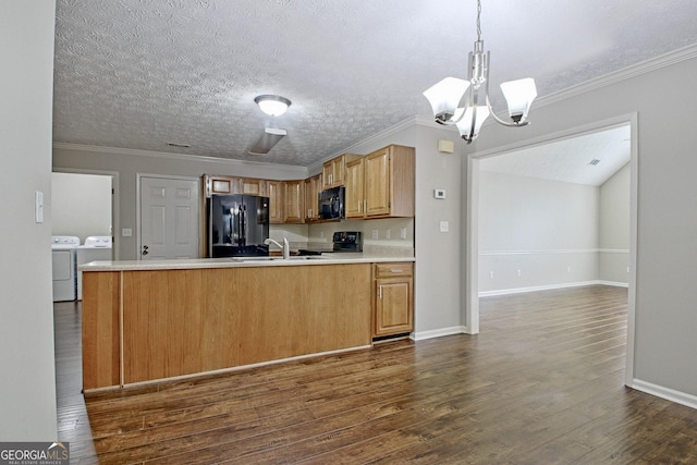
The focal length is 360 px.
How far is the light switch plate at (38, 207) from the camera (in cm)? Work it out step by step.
Endpoints: (39, 191), (39, 223)
True span ~ 11.9 cm
Apparent span = 223 - 191 = 32 px
Distance = focal length * true span / apparent span = 360 * 11.9 / 32 = 133.9 cm
